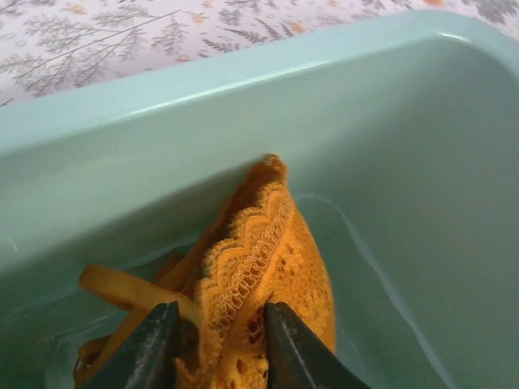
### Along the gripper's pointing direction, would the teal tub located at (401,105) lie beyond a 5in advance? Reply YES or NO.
NO

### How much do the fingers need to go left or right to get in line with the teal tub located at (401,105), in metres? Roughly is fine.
right by 0.07

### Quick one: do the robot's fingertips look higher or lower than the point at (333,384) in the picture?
higher

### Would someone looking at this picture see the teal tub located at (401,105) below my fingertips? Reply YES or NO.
NO

